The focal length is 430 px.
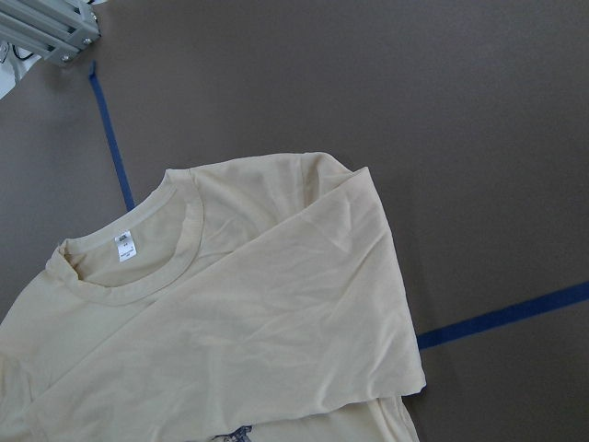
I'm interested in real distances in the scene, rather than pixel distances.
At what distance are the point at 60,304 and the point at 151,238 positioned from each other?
0.426 ft

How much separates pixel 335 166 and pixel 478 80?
0.111 m

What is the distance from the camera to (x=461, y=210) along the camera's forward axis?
28.4cm

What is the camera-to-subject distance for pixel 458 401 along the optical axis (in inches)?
10.92

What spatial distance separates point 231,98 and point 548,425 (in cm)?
32.9

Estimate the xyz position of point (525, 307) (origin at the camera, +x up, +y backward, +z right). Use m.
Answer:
(-0.054, -0.264, 0.143)

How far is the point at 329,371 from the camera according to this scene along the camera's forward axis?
29.8 centimetres

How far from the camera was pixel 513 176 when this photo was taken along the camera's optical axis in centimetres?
27.1

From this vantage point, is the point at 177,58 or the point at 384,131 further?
the point at 177,58

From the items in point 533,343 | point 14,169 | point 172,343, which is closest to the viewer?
point 533,343

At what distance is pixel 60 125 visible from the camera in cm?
45.8

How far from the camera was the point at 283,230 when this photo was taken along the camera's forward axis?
1.055ft

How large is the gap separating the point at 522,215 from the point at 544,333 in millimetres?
73

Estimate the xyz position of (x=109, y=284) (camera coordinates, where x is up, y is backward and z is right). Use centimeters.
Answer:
(-6.2, -41.2, -18.1)

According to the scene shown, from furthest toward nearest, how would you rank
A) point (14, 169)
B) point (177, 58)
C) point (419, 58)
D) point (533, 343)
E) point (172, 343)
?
point (14, 169), point (177, 58), point (172, 343), point (419, 58), point (533, 343)

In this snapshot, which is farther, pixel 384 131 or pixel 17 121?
pixel 17 121

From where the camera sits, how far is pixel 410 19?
0.306 metres

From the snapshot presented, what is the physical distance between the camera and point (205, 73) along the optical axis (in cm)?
38.1

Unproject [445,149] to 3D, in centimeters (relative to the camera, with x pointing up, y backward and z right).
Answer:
(4.8, -29.0, 10.2)

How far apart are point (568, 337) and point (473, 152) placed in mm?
127

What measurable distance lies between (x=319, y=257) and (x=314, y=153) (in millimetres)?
79

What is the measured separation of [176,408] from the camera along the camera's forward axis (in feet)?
1.189

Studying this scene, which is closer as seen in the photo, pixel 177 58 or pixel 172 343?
pixel 172 343
